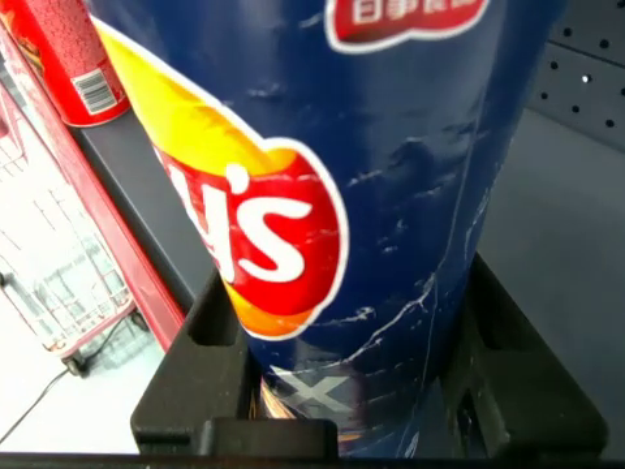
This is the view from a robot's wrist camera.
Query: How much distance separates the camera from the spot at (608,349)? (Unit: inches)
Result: 8in
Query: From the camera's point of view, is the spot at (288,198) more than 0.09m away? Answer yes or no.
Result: no
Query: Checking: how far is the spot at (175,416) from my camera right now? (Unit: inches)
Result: 3in
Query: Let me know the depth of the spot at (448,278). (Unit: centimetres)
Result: 7cm
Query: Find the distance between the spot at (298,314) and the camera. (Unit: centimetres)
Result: 7cm
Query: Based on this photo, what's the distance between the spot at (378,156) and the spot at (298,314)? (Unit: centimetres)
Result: 3cm
